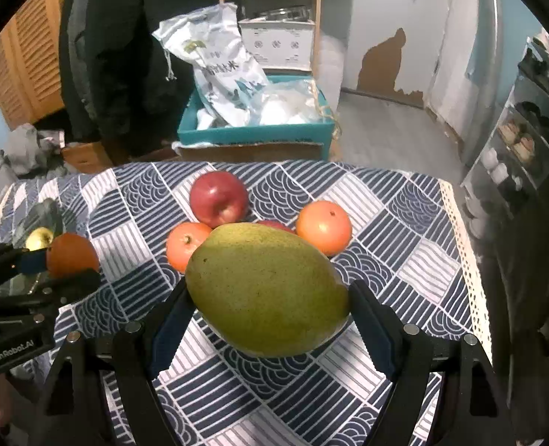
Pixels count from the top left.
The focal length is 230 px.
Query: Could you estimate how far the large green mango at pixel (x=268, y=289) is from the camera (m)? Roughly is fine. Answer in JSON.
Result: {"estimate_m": 0.08}
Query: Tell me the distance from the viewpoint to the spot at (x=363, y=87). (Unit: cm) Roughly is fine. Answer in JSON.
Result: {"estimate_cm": 132}
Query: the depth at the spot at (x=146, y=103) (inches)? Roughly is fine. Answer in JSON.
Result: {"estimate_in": 21}
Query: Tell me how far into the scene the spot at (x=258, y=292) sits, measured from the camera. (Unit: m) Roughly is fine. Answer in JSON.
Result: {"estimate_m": 0.08}
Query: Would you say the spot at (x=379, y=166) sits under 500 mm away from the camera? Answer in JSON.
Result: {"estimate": false}
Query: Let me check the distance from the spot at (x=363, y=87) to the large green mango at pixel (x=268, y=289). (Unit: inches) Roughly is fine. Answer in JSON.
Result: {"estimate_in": 67}
